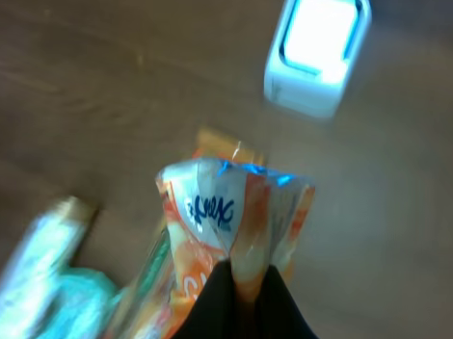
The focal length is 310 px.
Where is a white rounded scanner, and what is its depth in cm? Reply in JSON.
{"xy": [325, 19], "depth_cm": 32.6}
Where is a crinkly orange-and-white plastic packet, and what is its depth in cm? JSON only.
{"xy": [237, 205], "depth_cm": 8.8}
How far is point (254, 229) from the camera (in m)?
0.086
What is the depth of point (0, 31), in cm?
46.1
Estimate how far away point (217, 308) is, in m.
0.066
